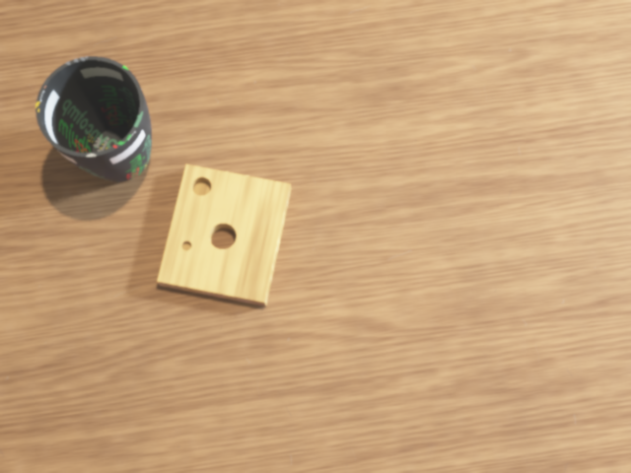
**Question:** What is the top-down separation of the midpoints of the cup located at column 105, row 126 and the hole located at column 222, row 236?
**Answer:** 8.7 cm.

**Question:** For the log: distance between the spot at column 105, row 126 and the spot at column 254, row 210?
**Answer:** 10.9 cm.

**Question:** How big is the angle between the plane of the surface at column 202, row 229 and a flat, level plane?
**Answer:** 0°.

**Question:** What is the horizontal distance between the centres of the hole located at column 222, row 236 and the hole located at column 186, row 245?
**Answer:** 2.2 cm.

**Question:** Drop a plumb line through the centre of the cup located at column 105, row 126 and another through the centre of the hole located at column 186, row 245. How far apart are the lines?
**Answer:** 7.7 cm.

